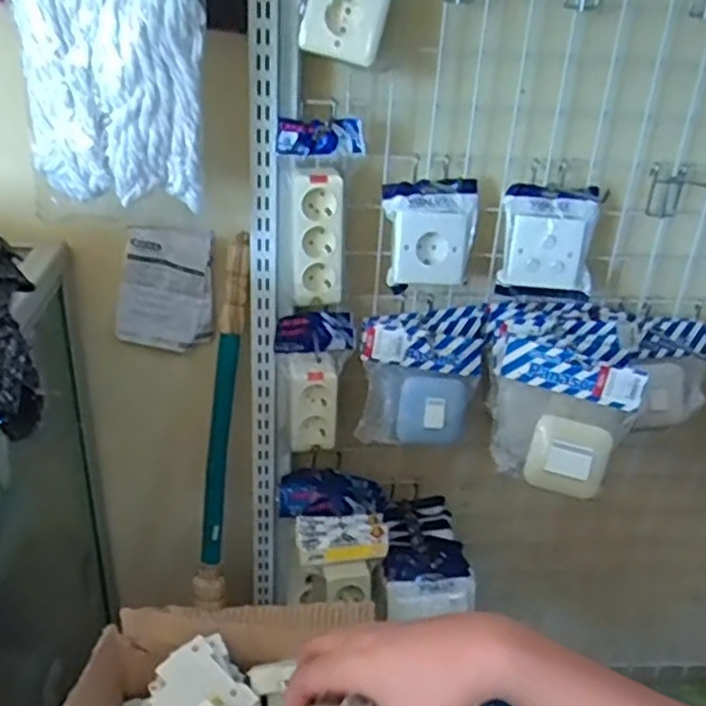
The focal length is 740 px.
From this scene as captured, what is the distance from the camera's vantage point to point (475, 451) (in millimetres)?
1123

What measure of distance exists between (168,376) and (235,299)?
6.26 inches

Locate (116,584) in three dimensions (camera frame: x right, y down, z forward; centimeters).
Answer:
(-35.3, 34.6, 111.0)

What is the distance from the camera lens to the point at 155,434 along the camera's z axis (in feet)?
3.442

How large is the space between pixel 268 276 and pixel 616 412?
43.0 cm

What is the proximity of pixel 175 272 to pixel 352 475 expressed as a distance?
379 millimetres

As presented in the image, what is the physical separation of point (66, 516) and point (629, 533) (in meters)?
0.948

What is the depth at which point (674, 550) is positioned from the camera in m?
1.334

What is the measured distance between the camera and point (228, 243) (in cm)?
93.9

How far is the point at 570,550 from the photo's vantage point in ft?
4.225

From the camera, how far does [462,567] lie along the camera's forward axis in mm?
966

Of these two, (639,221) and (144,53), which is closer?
(144,53)

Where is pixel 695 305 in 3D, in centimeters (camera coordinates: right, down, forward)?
(48.4, -6.8, 104.9)

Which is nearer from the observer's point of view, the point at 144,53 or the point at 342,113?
the point at 144,53

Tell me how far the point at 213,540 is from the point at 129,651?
1.324 ft

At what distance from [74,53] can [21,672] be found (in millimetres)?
868

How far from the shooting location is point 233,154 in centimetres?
87.2

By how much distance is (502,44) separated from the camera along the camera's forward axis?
88.5 cm

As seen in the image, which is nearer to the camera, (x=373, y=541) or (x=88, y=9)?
(x=88, y=9)

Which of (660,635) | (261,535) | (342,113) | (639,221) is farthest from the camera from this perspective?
(660,635)

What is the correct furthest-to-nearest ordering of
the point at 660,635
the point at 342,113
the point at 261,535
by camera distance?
the point at 660,635, the point at 261,535, the point at 342,113

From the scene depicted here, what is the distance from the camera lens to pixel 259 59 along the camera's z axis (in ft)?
2.631

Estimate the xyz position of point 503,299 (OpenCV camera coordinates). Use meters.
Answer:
(0.197, -0.070, 0.973)
